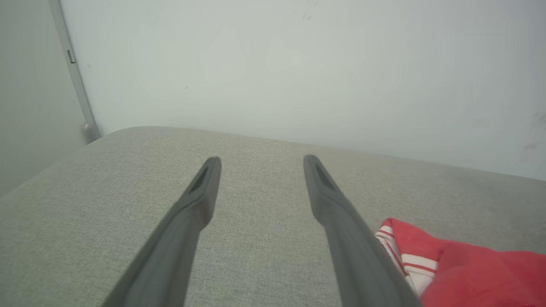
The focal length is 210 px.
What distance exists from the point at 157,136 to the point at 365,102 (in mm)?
534

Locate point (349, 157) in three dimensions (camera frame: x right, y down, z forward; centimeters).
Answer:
(15.7, 2.5, 42.3)

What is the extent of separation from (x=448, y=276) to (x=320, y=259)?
11.0 centimetres

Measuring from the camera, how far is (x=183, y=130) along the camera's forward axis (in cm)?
47.0

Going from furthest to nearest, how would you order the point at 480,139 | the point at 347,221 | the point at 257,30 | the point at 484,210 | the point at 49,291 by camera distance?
the point at 480,139 > the point at 257,30 > the point at 484,210 > the point at 49,291 > the point at 347,221

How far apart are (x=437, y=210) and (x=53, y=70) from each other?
94.8 centimetres

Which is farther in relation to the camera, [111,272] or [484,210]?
[484,210]

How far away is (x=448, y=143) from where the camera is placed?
619mm

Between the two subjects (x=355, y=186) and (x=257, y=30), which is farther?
(x=257, y=30)

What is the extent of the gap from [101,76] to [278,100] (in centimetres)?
55.5

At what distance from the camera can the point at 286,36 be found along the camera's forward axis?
529 millimetres

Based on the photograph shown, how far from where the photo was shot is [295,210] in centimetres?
27.1

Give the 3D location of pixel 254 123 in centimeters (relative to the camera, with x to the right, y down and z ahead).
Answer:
(-5.5, -7.0, 64.7)

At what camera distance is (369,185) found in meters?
0.34

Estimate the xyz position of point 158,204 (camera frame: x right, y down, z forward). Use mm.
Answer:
(-143, 74, 260)

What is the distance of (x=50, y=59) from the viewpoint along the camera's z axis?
54.5cm

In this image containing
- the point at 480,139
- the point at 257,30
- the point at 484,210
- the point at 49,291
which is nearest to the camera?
the point at 49,291

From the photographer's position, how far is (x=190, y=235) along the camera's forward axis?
66 millimetres

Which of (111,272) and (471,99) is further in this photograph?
(471,99)

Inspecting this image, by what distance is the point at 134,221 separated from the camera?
0.24 m

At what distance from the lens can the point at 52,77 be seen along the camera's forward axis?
559 mm

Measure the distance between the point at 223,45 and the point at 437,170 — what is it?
0.58 metres

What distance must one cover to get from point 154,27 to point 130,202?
50.4 centimetres
